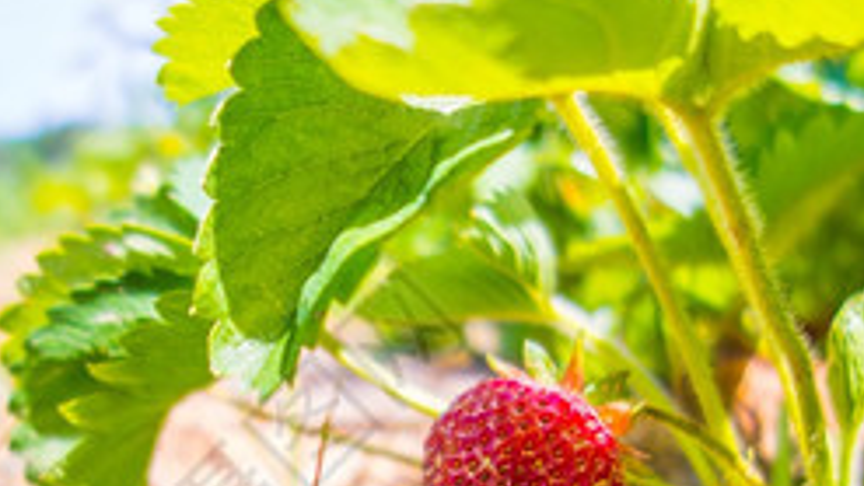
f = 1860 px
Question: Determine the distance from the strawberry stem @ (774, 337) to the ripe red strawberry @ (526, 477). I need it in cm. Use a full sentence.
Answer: The distance from the strawberry stem @ (774, 337) to the ripe red strawberry @ (526, 477) is 5.4 cm.

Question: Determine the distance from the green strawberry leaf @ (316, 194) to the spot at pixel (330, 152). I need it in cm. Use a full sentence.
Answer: The distance from the green strawberry leaf @ (316, 194) to the spot at pixel (330, 152) is 0.7 cm.

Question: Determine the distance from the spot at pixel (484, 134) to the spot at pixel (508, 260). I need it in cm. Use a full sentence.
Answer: The distance from the spot at pixel (484, 134) to the spot at pixel (508, 260) is 6.9 cm.

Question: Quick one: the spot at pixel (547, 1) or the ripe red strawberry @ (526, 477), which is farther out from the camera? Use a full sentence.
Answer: Of the pair the ripe red strawberry @ (526, 477) and the spot at pixel (547, 1), the one farther out is the ripe red strawberry @ (526, 477).

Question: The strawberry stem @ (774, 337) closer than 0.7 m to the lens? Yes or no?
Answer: yes

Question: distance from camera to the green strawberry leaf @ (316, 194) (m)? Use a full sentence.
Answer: The green strawberry leaf @ (316, 194) has a depth from the camera of 0.282 m.

